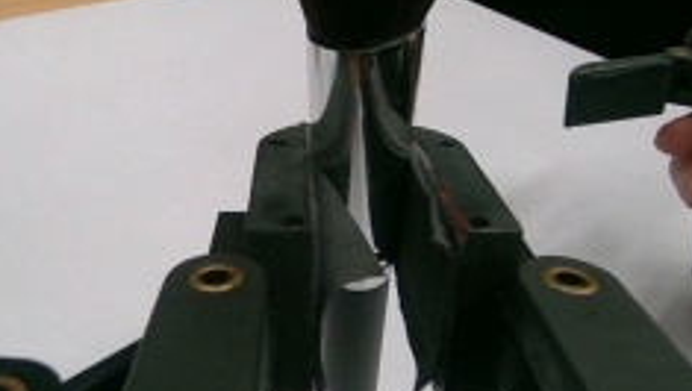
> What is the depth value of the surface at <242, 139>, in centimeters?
Estimated at 33.0 cm.
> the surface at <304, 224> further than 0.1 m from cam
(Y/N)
N
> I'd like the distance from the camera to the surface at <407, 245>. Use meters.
Roughly 0.098 m from the viewpoint.
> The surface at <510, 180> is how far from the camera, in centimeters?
Somewhere near 35.6 cm.
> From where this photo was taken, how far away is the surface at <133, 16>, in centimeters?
The camera is 41.8 cm from the surface at <133, 16>.
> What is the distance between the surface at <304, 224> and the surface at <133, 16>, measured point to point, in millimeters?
Looks like 387 mm.
